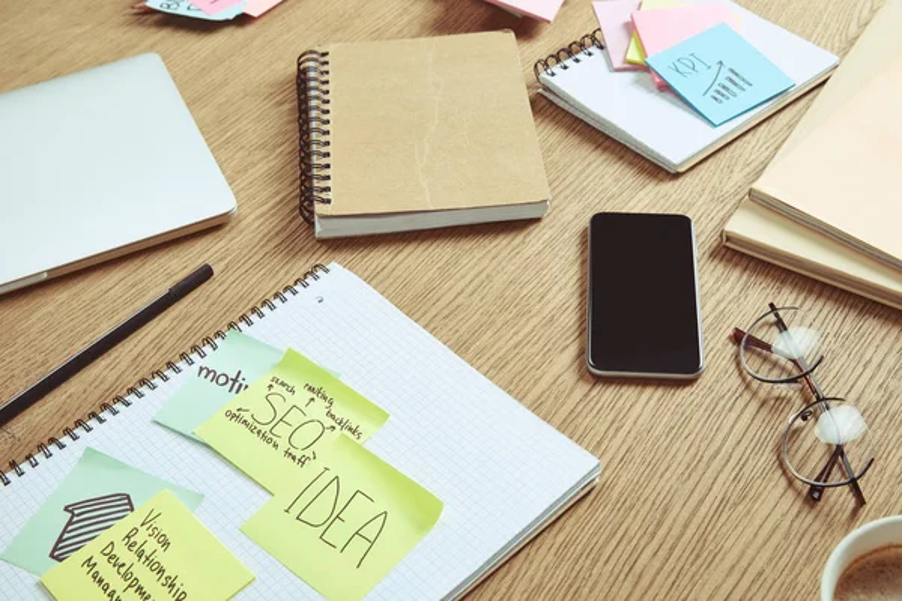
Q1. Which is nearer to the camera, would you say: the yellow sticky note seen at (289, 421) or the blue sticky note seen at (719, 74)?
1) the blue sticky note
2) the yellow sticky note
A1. 2

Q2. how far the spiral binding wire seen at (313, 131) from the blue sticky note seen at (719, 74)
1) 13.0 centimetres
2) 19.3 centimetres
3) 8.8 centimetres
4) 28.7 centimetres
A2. 4

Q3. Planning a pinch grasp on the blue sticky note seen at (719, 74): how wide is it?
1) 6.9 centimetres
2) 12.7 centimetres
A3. 1

